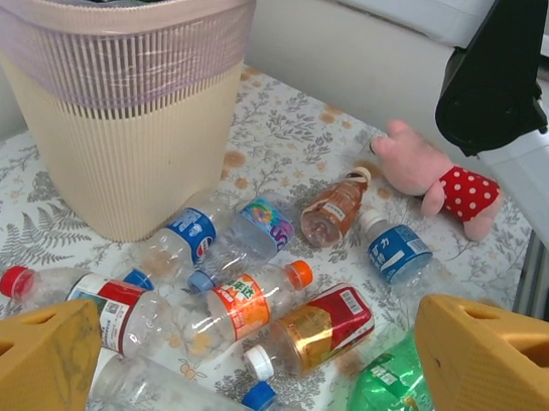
### Hooking the pink plush toy and towing it rightward across the picture would take it which way, away from the centre or toward the centre?
away from the centre

### First claim: the green bottle at (391,385) is not nearer the camera than the pink plush toy. Second claim: the pink plush toy is not nearer the camera than the green bottle at (391,385). Which is mistaken, the second claim or the first claim?
the first claim

### If one sentence says the pink plush toy is not left of centre and another says the pink plush toy is not right of centre, which sentence is wrong, the second or the first?
the second

### If the robot kept only the right half of the image, would the green bottle at (391,385) still be visible?
yes

